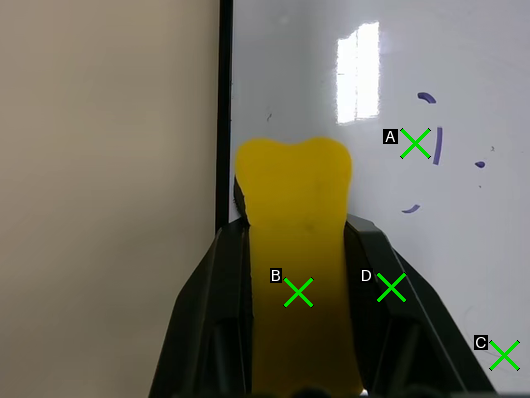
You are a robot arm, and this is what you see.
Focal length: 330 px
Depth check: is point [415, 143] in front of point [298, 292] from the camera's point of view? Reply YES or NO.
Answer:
NO
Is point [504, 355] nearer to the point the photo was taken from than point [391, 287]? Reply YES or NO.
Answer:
NO
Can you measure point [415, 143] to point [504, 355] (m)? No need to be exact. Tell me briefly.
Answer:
Straight-line distance, point [415, 143] to point [504, 355]: 0.09 metres.
